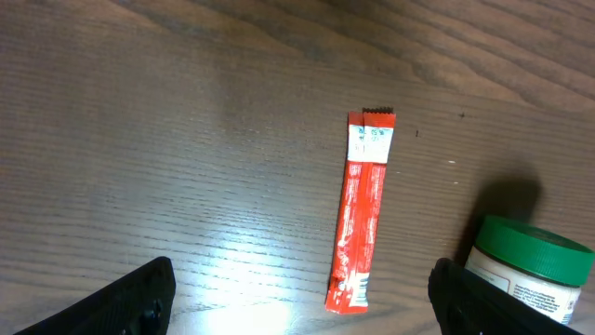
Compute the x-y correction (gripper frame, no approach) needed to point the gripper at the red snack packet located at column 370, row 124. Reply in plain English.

I'd say 5.0 centimetres right and 0.6 centimetres up.

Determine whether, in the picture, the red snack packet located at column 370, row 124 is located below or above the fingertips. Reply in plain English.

In the picture, the red snack packet located at column 370, row 124 is above the fingertips.

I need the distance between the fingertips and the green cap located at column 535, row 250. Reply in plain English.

Estimated at 18.7 centimetres.

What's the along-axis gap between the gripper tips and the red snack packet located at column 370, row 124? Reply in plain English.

13.5 centimetres or so.

